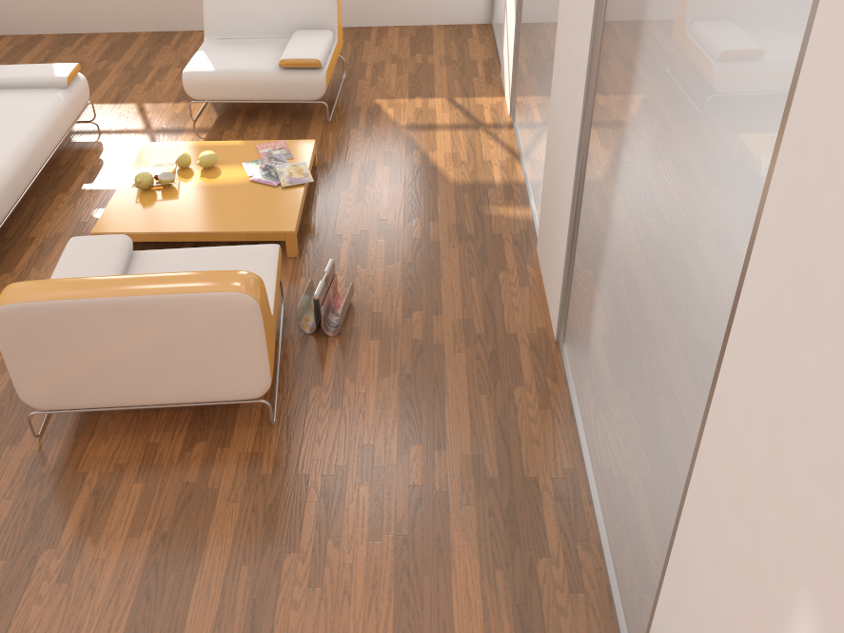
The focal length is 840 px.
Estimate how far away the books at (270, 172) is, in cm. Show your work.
Edge pixels: (254, 161), (287, 161)
Actual size ≈ 17.6 cm
Size in pixels = 287 - 254 = 33 px
Depth = focal length * actual size / size in pixels = 840 * 17.6 / 33 = 448.0 cm
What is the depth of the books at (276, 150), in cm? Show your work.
Edge pixels: (258, 152), (289, 150)
Actual size ≈ 17.8 cm
Size in pixels = sqrt((289 - 258)^2 + (152 - 150)^2) = 31 px
Depth = focal length * actual size / size in pixels = 840 * 17.8 / 31 = 482.3 cm
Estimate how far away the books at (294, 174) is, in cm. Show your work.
Edge pixels: (277, 174), (311, 174)
Actual size ≈ 18.2 cm
Size in pixels = 311 - 277 = 34 px
Depth = focal length * actual size / size in pixels = 840 * 18.2 / 34 = 449.6 cm
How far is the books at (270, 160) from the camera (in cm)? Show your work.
Edge pixels: (244, 170), (286, 158)
Actual size ≈ 23.6 cm
Size in pixels = sqrt((286 - 244)^2 + (170 - 158)^2) = 44 px
Depth = focal length * actual size / size in pixels = 840 * 23.6 / 44 = 450.5 cm
